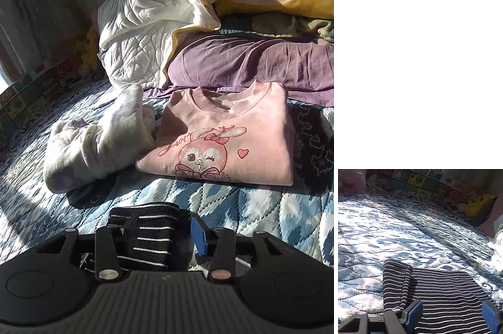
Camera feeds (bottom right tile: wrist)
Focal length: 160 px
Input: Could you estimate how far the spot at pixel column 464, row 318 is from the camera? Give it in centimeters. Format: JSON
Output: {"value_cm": 26.8}
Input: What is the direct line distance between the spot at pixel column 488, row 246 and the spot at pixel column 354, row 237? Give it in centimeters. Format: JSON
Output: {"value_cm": 81.3}
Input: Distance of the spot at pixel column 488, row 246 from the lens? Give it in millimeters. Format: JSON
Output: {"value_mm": 949}
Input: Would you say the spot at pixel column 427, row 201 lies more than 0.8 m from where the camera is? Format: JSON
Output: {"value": true}
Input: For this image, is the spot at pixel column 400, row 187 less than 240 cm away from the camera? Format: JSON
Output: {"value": true}
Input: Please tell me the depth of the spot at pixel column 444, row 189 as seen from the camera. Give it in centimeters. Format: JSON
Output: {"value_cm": 179.8}
